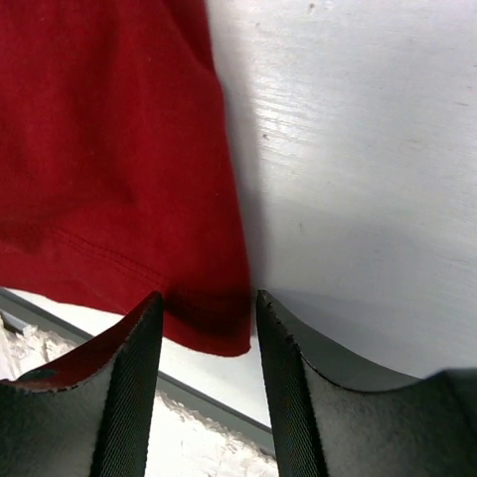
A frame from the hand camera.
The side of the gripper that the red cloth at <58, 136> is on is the left.
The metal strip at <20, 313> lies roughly 15.9 centimetres from the fingertips.
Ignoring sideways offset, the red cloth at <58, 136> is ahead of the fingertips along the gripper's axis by 3.5 centimetres.
